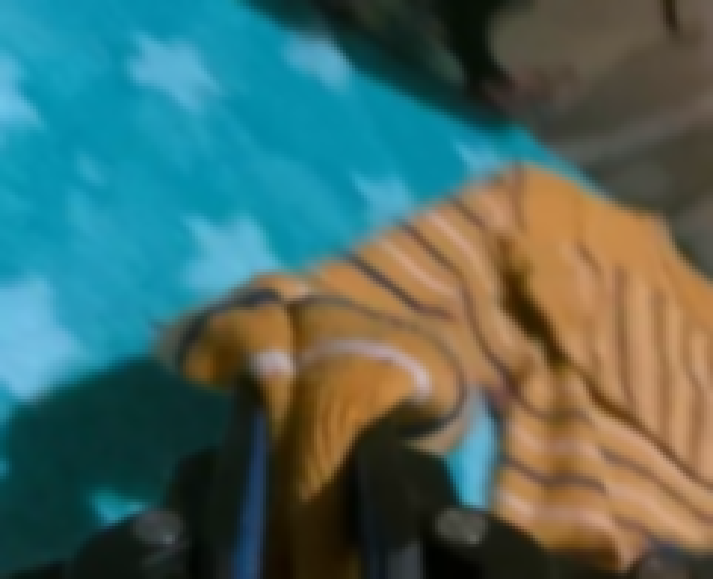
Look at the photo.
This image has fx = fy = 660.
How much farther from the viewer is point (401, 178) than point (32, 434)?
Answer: Around 17.1 cm deeper.
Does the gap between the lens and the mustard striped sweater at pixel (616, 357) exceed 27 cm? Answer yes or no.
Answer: Yes
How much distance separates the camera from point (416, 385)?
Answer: 13.1 cm, roughly.
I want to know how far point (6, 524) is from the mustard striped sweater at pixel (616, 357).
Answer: They're about 37.5 cm apart.
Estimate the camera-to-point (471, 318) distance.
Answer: About 35.9 cm from the camera.
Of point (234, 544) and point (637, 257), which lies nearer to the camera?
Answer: Point (234, 544) is the nearer one.
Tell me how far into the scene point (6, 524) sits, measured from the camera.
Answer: Depth: 20.5 cm.
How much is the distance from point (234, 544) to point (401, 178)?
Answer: Best guess: 33.4 cm.
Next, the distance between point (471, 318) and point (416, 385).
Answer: Looks like 23.4 cm.
